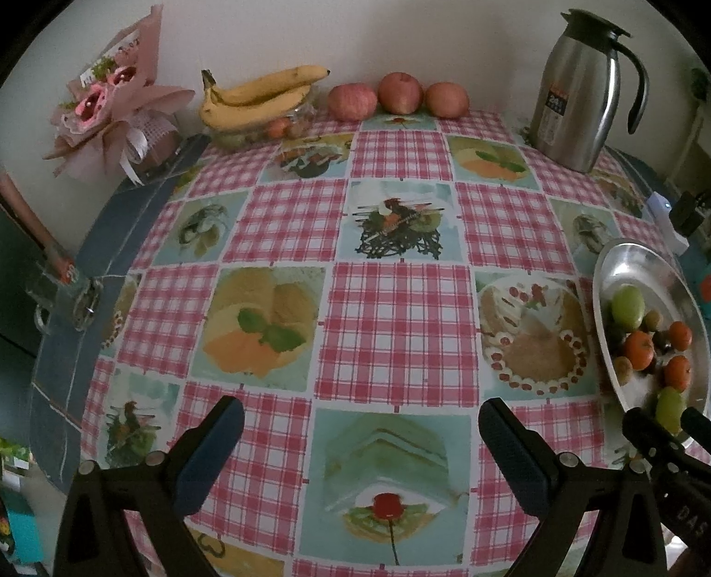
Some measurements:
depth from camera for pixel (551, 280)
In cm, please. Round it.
23 cm.
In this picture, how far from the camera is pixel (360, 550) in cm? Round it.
13 cm.
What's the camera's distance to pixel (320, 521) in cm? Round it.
15 cm.
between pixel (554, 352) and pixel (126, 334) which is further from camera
Pixel (126, 334).
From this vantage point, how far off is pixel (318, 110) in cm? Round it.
43 cm.
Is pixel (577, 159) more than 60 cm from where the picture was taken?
No.
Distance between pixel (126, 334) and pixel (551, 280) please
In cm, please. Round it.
46 cm.
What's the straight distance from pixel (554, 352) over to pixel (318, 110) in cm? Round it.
50 cm.
